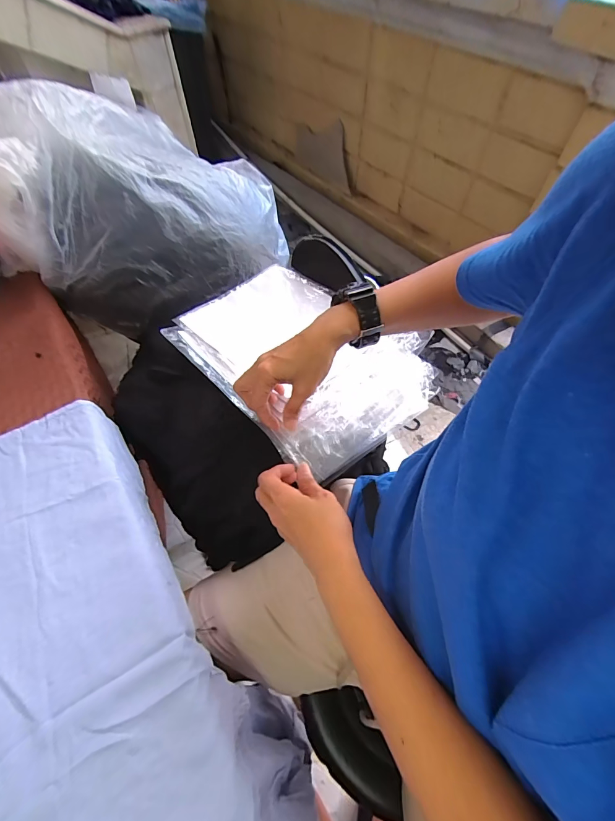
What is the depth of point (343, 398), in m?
0.503
